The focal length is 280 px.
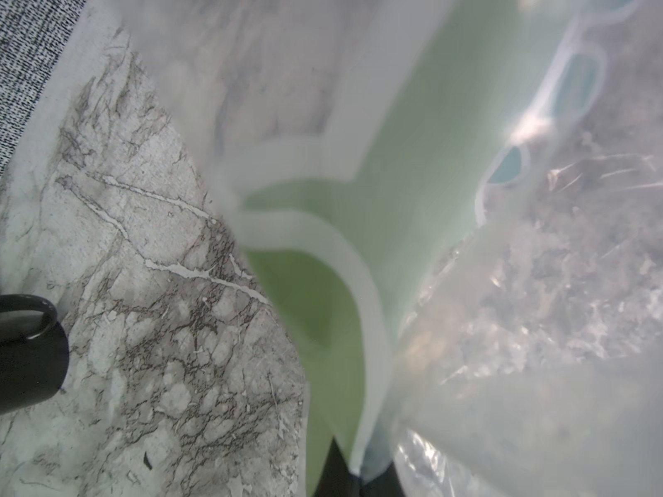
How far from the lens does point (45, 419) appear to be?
27.6cm

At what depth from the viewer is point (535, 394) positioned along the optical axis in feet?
0.472

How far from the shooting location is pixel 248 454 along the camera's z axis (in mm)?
205

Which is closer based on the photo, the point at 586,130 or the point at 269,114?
the point at 586,130

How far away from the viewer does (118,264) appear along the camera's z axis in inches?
10.21

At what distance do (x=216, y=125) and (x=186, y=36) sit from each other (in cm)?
8.2

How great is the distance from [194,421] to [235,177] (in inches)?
7.06

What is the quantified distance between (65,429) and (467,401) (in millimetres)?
343

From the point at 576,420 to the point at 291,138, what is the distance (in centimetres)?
23.8

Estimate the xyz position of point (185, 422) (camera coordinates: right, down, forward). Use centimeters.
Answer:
(-11.3, 12.8, 22.5)

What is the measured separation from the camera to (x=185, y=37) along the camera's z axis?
24.8 centimetres

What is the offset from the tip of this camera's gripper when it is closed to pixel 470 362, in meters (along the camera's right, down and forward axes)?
(0.074, 0.011, 0.063)

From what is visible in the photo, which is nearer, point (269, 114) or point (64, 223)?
point (269, 114)

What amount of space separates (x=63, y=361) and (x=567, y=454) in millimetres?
396

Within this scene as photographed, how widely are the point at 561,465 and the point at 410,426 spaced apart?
0.080 m

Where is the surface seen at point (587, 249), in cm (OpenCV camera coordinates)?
(13.9, 0.0, 13.9)

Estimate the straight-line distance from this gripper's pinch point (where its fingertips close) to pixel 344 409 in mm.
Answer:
95

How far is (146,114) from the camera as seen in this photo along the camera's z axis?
25.7 centimetres

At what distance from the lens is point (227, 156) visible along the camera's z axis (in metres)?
0.226

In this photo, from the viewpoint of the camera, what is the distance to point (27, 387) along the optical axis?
26.5cm

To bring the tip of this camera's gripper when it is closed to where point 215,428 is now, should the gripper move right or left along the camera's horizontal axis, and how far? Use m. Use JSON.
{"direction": "left", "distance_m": 0.095}

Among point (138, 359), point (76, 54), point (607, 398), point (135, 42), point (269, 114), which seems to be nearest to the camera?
point (607, 398)

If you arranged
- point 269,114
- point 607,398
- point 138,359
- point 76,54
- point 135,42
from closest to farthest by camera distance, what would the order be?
point 607,398
point 269,114
point 138,359
point 135,42
point 76,54

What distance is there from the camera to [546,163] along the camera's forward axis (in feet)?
0.490

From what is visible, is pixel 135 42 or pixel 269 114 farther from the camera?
pixel 135 42

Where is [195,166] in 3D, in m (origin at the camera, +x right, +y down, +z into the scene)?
(-0.109, -0.062, 0.237)

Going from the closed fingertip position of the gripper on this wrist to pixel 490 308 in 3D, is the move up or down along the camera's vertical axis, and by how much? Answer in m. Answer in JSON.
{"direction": "up", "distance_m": 0.019}
